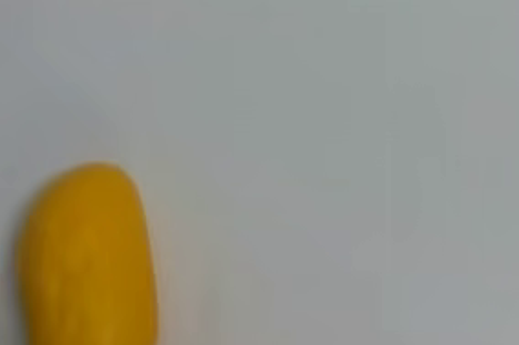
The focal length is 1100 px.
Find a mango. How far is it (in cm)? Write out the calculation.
Pixel: (84, 265)
Endpoints: (22, 303), (155, 284)
Size in the image = √((155 - 22)² + (303 - 284)²) = 134 px
Physical size ≈ 5.8 cm
Depth = focal length × physical size / size in the image = 1100 × 5.8 / 134 = 47.6 cm
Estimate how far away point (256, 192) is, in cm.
55.6
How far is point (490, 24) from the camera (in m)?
0.596
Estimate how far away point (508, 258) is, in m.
0.528
